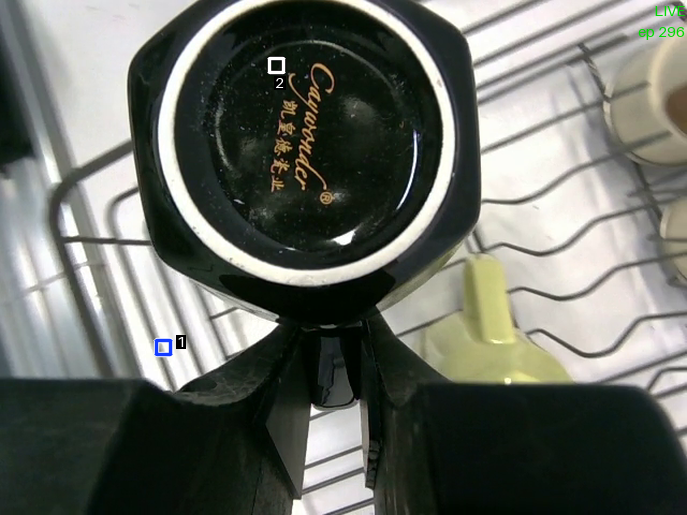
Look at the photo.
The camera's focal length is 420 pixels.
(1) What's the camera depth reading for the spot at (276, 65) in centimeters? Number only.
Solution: 7.1
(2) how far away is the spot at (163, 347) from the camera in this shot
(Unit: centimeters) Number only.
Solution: 32.5
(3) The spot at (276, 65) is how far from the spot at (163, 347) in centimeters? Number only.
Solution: 30.5
